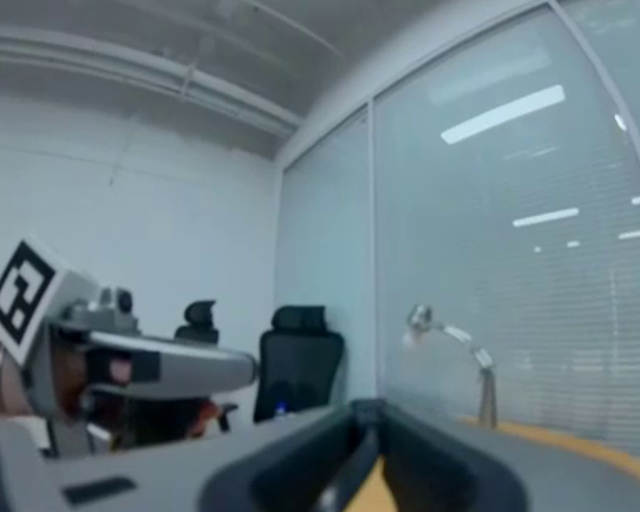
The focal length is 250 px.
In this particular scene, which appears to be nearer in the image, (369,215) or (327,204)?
(369,215)

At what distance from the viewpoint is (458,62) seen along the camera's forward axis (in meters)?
0.942

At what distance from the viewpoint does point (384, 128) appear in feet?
4.229

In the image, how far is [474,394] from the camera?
67.4cm

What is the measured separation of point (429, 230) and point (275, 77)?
2.579m

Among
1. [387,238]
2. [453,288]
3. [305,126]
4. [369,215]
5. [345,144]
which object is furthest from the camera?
[305,126]

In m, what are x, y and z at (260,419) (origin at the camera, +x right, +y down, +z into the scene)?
(-0.358, 0.884, 1.221)

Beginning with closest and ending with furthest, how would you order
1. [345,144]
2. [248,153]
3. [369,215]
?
1. [369,215]
2. [345,144]
3. [248,153]

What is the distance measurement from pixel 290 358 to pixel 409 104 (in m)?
1.498

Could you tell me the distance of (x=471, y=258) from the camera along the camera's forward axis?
0.787 m

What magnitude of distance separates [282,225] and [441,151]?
1.450 m

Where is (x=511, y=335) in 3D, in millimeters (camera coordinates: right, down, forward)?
(598, 244, 619)

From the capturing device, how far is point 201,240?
2.010m

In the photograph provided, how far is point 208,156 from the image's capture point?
2.183 m

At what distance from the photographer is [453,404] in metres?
0.730

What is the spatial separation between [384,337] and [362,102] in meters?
1.408

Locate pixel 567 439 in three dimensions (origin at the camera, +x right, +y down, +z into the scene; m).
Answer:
(0.651, 0.492, 0.364)

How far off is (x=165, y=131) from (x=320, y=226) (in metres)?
1.695

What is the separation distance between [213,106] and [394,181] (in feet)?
5.532

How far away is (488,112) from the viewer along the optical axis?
79.6 centimetres

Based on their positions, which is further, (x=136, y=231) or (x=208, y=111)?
(x=208, y=111)

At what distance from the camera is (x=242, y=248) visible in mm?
2160

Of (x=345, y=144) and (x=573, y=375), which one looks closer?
(x=573, y=375)
